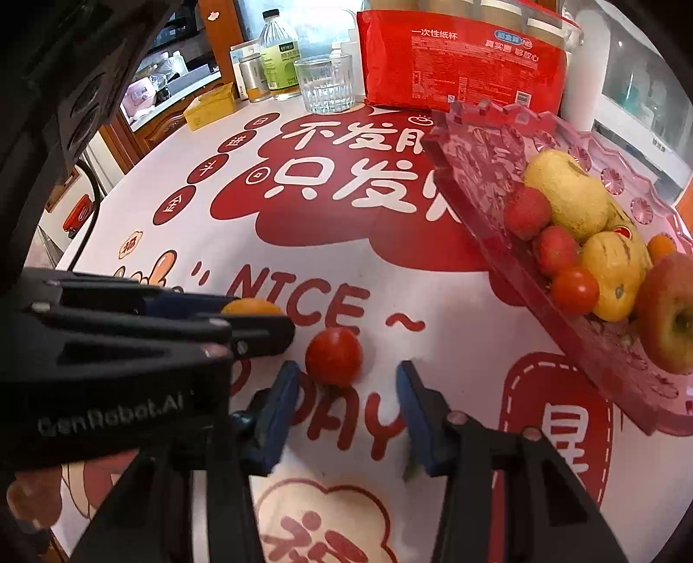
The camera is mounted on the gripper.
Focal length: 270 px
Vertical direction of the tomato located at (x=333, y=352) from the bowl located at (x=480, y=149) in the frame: down
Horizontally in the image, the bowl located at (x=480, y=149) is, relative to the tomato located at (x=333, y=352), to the right.
